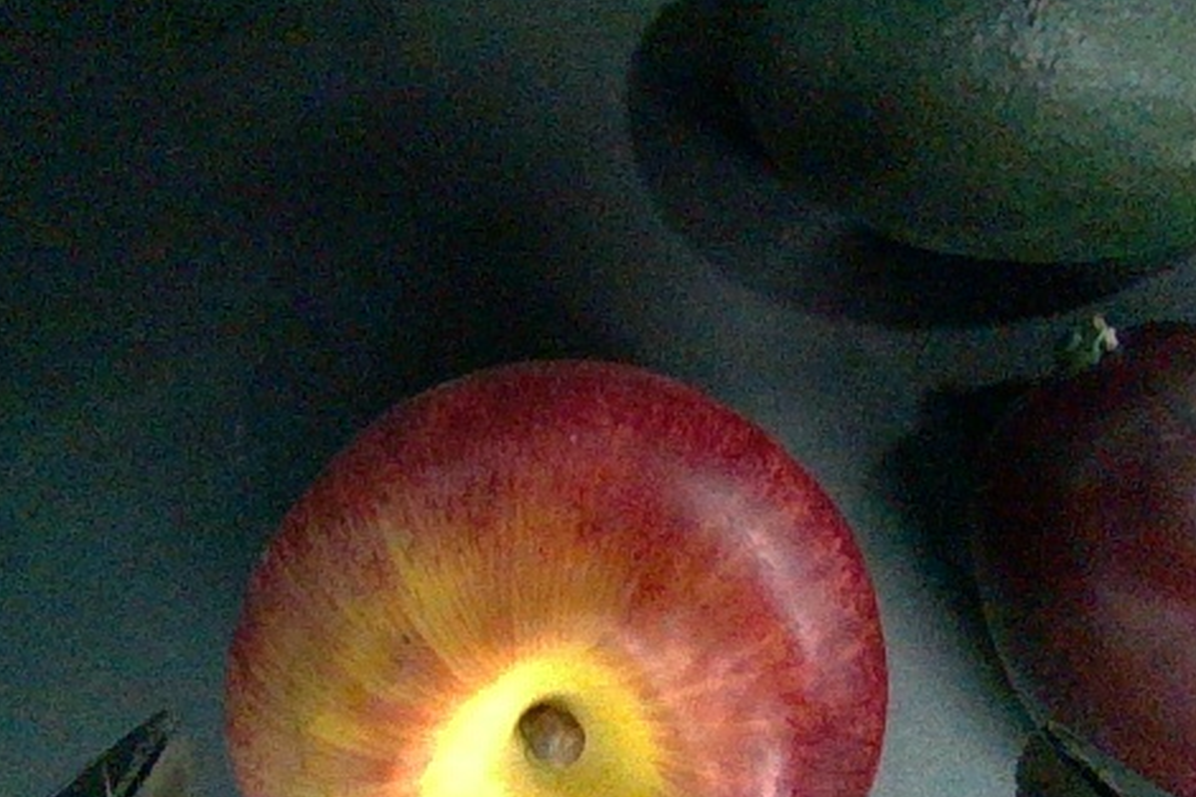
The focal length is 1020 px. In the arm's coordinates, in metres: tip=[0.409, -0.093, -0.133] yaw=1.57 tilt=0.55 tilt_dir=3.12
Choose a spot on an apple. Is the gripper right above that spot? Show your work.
Apple: pixel (558, 683)
Spot straight below the gripper: (596, 750)
Error right in the picture ≈ -0.004 m
Error up in the picture ≈ 0.007 m
Picture right, in the arm's axes = (cos(yaw), sin(yaw)) = (cos(1.57), sin(1.57)) = (0.001, 1.000)
Picture up, in the arm's axes = (-sin(yaw), cos(yaw)) = (-1.000, 0.001)
Move = error right × picture right + error up × picture up = -0.004 × (0.001, 1.000) + 0.007 × (-1.000, 0.001) = (-0.007, -0.004) m
Target = tip + move = (0.409, -0.093) + (-0.007, -0.004) = (0.402, -0.097) m
Distance to move = √((-0.007)² + (-0.004)²) = 0.008 m
Lined up (within 0.02 m)? 0.008 < 0.02, so yes
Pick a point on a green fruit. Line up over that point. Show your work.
Green fruit: pixel (1029, 59)
Spot straight below the gripper: (596, 750)
Error right in the picture ≈ 0.048 m
Error up in the picture ≈ 0.077 m
Picture right, in the arm's axes = (cos(yaw), sin(yaw)) = (cos(1.57), sin(1.57)) = (0.001, 1.000)
Picture up, in the arm's axes = (-sin(yaw), cos(yaw)) = (-1.000, 0.001)
Move = error right × picture right + error up × picture up = 0.048 × (0.001, 1.000) + 0.077 × (-1.000, 0.001) = (-0.077, 0.048) m
Target = tip + move = (0.409, -0.093) + (-0.077, 0.048) = (0.332, -0.045) m
Distance to move = √((-0.077)² + 0.048²) = 0.091 m
Lined up before moving (within 0.02 m)? 0.091 ≥ 0.02, so no
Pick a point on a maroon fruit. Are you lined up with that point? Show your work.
Maroon fruit: pixel (1182, 597)
Spot straight below the gripper: (596, 750)
Error right in the picture ≈ 0.073 m
Error up in the picture ≈ 0.017 m
Picture right, in the arm's axes = (cos(yaw), sin(yaw)) = (cos(1.57), sin(1.57)) = (0.001, 1.000)
Picture up, in the arm's axes = (-sin(yaw), cos(yaw)) = (-1.000, 0.001)
Move = error right × picture right + error up × picture up = 0.073 × (0.001, 1.000) + 0.017 × (-1.000, 0.001) = (-0.017, 0.073) m
Target = tip + move = (0.409, -0.093) + (-0.017, 0.073) = (0.392, -0.020) m
Distance to move = √((-0.017)² + 0.073²) = 0.075 m
Lined up (within 0.02 m)? 0.075 ≥ 0.02, so no
